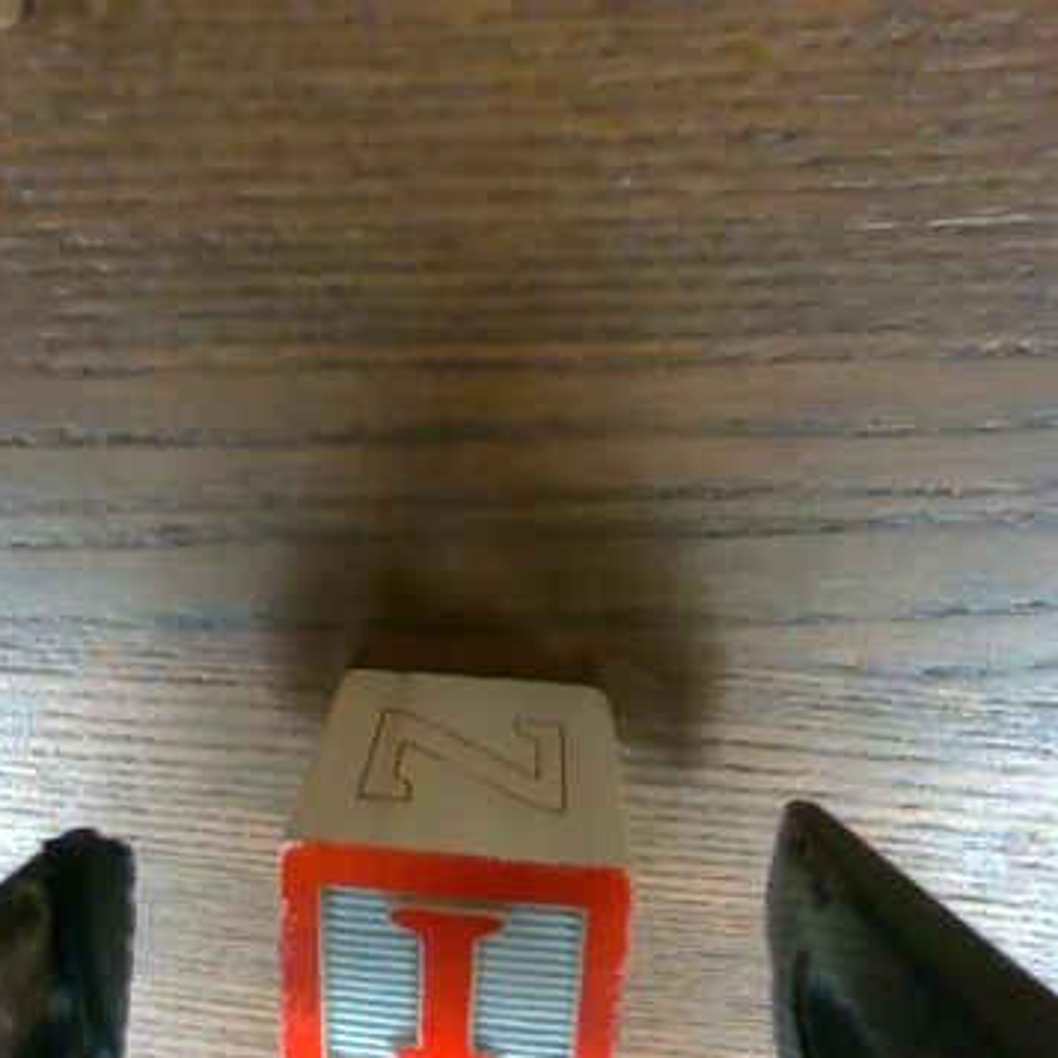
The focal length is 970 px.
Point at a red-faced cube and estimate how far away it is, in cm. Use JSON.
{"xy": [459, 893], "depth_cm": 7.9}
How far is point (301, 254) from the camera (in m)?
0.094
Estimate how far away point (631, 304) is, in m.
0.092
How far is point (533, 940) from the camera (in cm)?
7.9
